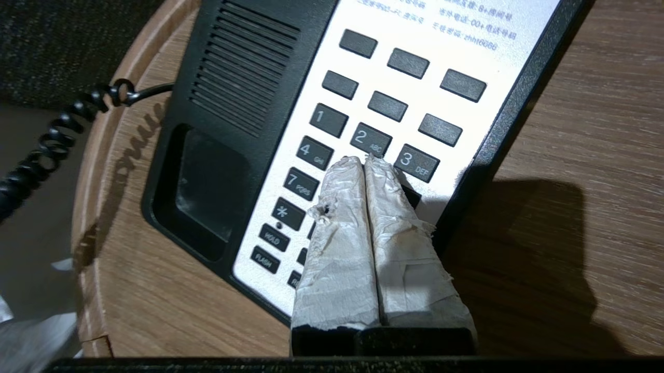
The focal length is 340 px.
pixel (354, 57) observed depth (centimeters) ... 13.5
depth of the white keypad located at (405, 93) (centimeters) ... 12.9
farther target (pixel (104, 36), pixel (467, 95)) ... pixel (104, 36)
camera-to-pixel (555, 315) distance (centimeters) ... 14.2
